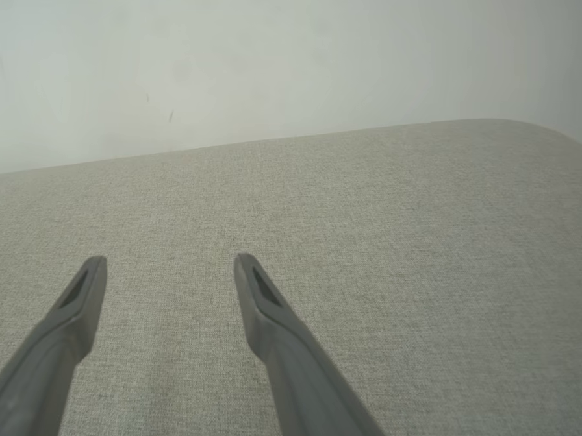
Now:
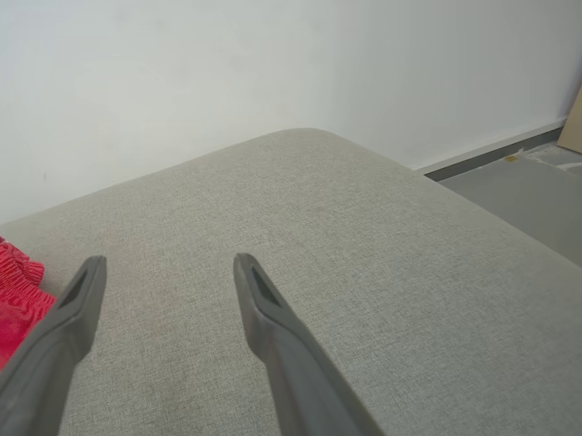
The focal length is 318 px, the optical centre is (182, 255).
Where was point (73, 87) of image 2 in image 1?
[238, 14]
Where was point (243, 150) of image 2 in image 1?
[448, 129]
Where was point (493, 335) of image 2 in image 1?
out of view
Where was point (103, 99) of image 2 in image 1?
[268, 36]
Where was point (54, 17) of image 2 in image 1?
out of view
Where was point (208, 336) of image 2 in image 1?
[445, 388]
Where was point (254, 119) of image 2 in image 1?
[445, 95]
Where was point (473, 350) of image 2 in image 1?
out of view
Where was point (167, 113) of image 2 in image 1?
[339, 67]
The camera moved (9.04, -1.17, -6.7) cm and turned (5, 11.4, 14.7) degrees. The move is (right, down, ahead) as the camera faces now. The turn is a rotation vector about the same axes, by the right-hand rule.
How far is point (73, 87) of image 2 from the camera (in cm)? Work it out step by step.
Match in image 1: (238, 14)
Lens distortion: small
With the camera's turn undone = (238, 14) rotated by (-5, -11.4, -14.7) degrees = (118, 56)
Disparity in x = 118 - 73 = 45 px
Pixels from centre = 118 - 182 = -64 px
Depth = (focal length * move right - pixels from centre * move ahead) / disparity = (318 * 9.04 - (-64) * (-6.7)) / 45 = (2874.72 - 428.8) / 45 = 2445.92 / 45 = 54.4 cm
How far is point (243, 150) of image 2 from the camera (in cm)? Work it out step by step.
Match in image 1: (448, 129)
Lens distortion: too large to triangulate
Depth by eye ~ 47.6 cm
